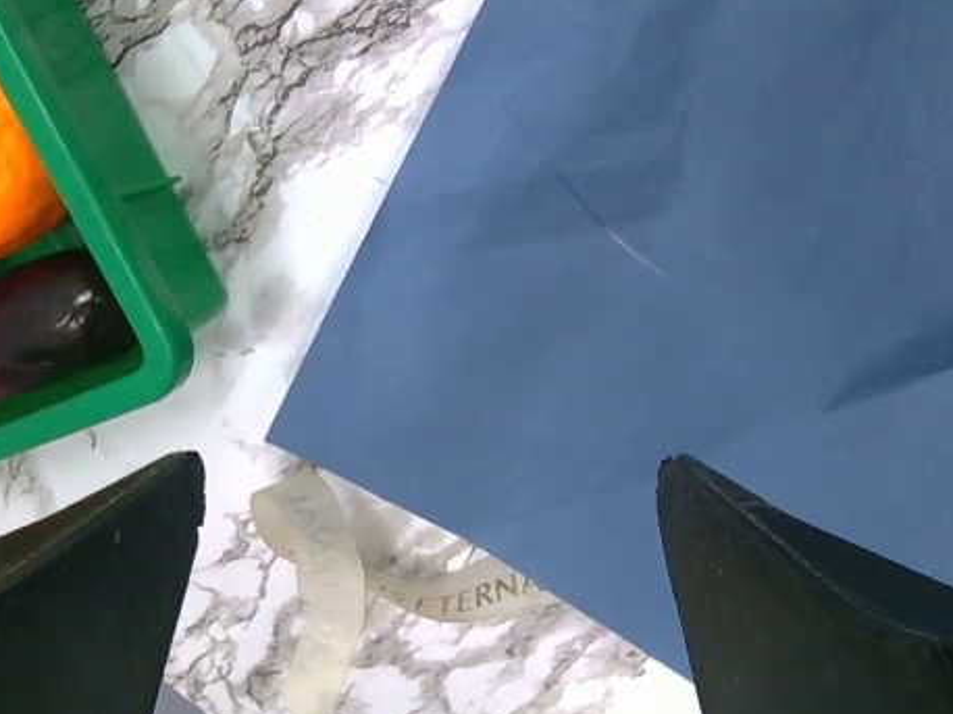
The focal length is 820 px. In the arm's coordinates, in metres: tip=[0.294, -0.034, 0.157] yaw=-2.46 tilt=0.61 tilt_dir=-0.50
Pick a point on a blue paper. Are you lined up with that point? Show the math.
Blue paper: pixel (754, 198)
Spot straight below the gripper: (548, 300)
Error right in the image ≈ 0.063 m
Error up in the image ≈ 0.036 m
Image right, in the arm's axes = (cos(yaw), sin(yaw)) = (cos(-2.46), sin(-2.46)) = (-0.777, -0.630)
Image up, in the arm's axes = (-sin(yaw), cos(yaw)) = (0.630, -0.777)
Move = error right × image right + error up × image up = 0.063 × (-0.777, -0.630) + 0.036 × (0.630, -0.777) = (-0.026, -0.068) m
New position = tip + move = (0.294, -0.034) + (-0.026, -0.068) = (0.268, -0.102) m
Length of the move = √((-0.026)² + (-0.068)²) = 0.073 m
Lined up (within 0.02 m)? 0.073 ≥ 0.02, so no
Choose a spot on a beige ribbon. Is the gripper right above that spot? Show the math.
Beige ribbon: pixel (300, 521)
Spot straight below the gripper: (548, 300)
Error right in the image ≈ -0.085 m
Error up in the image ≈ -0.081 m
Image right, in the arm's axes = (cos(yaw), sin(yaw)) = (cos(-2.46), sin(-2.46)) = (-0.777, -0.630)
Image up, in the arm's axes = (-sin(yaw), cos(yaw)) = (0.630, -0.777)
Move = error right × image right + error up × image up = -0.085 × (-0.777, -0.630) + (-0.081) × (0.630, -0.777) = (0.015, 0.116) m
New position = tip + move = (0.294, -0.034) + (0.015, 0.116) = (0.309, 0.082) m
Length of the move = √(0.015² + 0.116²) = 0.117 m
Lined up (within 0.02 m)? 0.117 ≥ 0.02, so no
